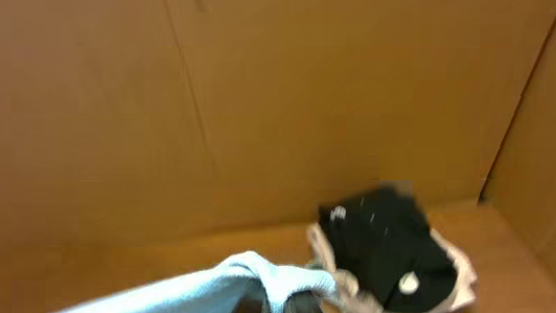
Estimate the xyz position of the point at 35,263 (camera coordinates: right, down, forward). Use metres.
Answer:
(-0.621, 0.272, 0.847)

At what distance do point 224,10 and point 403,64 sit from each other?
327 millimetres

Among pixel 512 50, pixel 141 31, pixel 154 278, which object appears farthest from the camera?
pixel 154 278

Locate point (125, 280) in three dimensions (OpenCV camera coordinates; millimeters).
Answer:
(-357, 290, 782)

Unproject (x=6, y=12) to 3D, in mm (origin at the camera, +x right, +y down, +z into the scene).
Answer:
(-394, -210, 492)

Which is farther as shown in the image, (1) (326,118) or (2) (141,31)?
(1) (326,118)

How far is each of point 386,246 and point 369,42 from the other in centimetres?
36.1

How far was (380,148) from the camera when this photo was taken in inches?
29.07

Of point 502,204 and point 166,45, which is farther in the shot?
point 502,204

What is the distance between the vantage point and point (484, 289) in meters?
0.685

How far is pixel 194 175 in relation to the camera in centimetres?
73.6

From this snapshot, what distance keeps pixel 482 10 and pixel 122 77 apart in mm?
615

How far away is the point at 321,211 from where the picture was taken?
71.2 centimetres

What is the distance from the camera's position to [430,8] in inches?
21.96

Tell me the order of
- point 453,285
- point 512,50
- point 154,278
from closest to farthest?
point 453,285
point 512,50
point 154,278

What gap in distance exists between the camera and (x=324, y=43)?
0.577 meters

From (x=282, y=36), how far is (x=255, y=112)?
153 mm

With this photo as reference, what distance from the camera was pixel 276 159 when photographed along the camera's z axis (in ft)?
2.395

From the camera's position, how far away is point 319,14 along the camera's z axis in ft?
1.792

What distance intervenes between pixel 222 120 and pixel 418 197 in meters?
0.532

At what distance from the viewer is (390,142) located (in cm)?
73.0

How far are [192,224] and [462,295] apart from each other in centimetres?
60.1

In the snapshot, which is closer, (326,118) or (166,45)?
(166,45)
